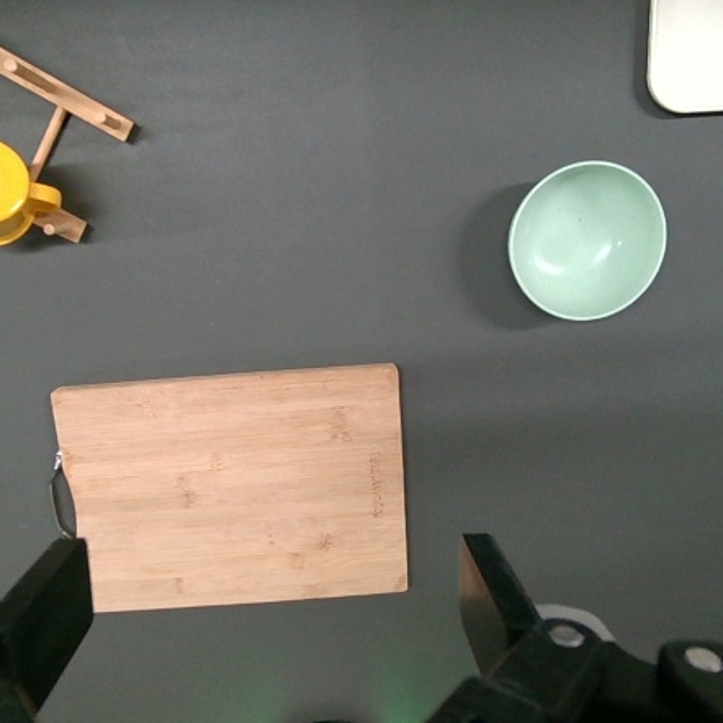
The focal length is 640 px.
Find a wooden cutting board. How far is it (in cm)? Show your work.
Position in the image: (234, 486)
Edge pixels: (74, 500), (402, 477)
Size in pixels = √((402 − 74)² + (500 − 477)²) = 329 px
Physical size ≈ 32.3 cm
Depth = focal length × physical size / size in pixels = 640 × 32.3 / 329 = 62.8 cm
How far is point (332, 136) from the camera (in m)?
0.568
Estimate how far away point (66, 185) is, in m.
0.573
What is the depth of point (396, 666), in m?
0.677
